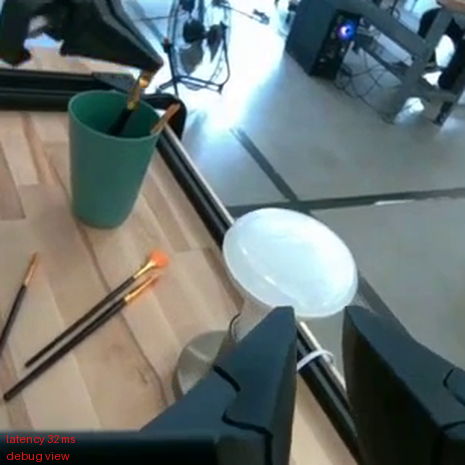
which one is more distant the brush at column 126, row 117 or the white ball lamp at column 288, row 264 the brush
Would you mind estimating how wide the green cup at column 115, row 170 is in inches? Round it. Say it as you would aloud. three inches
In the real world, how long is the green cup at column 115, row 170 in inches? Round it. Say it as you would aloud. five inches
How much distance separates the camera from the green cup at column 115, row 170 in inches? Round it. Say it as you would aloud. eighteen inches
